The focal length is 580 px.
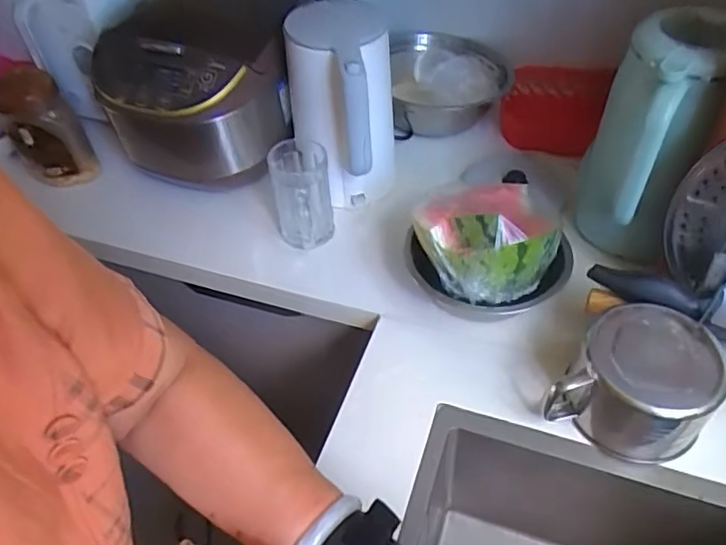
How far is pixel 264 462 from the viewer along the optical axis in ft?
1.127

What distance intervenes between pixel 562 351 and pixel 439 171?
0.452 meters

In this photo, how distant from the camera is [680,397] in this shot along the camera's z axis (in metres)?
0.512

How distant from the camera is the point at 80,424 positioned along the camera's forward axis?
0.280m

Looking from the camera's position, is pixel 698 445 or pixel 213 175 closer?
pixel 698 445

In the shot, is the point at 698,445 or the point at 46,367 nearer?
the point at 46,367

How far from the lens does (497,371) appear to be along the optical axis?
0.641 m

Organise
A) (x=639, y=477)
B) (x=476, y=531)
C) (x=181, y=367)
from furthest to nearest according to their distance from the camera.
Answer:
(x=476, y=531)
(x=639, y=477)
(x=181, y=367)

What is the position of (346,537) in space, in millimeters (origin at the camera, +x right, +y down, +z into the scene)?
(-9, 152, 329)

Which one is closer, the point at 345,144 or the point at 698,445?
the point at 698,445

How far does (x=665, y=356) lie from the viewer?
0.548 metres

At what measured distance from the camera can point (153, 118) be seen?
738 mm

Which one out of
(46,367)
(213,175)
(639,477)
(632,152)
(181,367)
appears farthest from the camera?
(213,175)

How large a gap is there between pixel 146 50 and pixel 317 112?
24.8 cm

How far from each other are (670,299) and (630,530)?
0.860 feet

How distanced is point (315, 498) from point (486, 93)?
754 mm

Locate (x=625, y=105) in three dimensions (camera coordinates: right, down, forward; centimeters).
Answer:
(30.2, -19.2, 66.1)

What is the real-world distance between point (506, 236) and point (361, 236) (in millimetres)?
283

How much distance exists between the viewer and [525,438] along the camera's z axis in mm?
593

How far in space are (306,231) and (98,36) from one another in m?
0.425

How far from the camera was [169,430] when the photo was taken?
0.351 metres

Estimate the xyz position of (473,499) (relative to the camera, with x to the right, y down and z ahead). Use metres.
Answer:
(0.137, 0.282, 0.708)

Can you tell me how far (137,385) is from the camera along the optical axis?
1.098 feet
